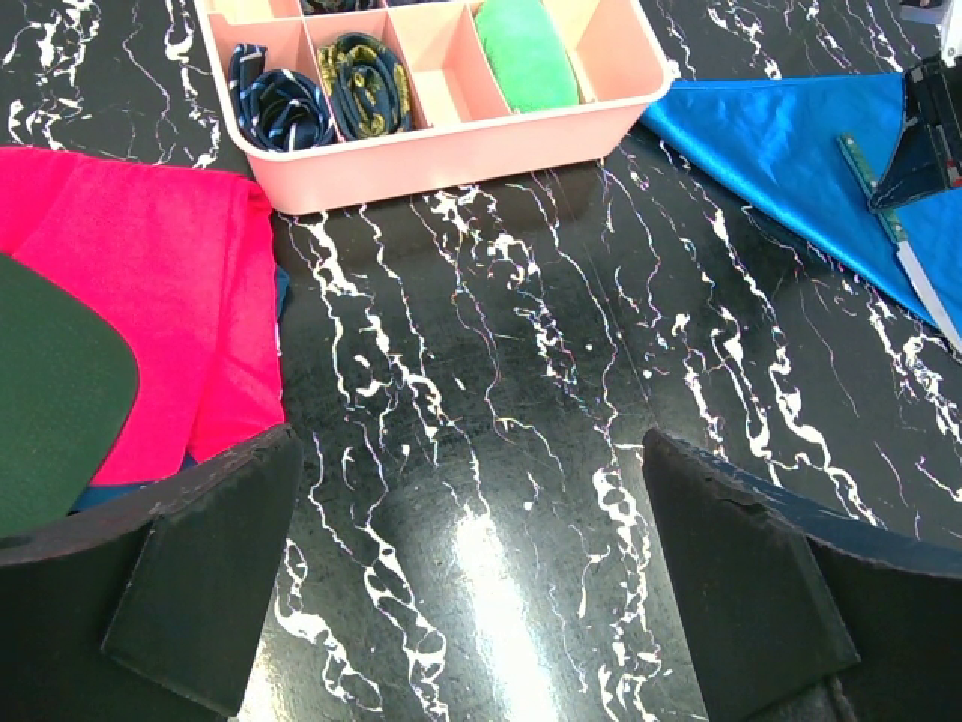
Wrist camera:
Looking down the gripper's axis, how far ahead of the tips is the red cloth at (161, 248), in inches? A rough figure will do.
8 in
Please estimate how far the tray at (466, 139) lies ahead of the gripper tips along its pointing axis. I need it in inches. A rough figure will do.
11 in
How far laterally do the gripper fingers have to travel to be aligned with the red cloth at (161, 248), in inches? A rough figure will do.
left: 8 in
